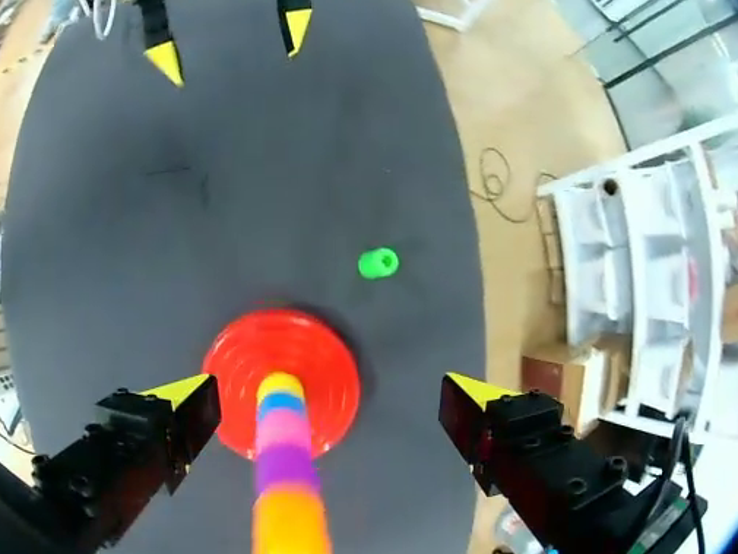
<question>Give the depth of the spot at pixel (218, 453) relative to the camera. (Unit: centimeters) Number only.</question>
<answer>28.2</answer>
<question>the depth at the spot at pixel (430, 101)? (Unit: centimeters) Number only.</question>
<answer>37.7</answer>
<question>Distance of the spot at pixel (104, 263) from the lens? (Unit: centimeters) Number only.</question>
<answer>25.3</answer>
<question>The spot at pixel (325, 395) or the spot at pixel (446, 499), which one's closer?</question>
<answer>spot at pixel (325, 395)</answer>
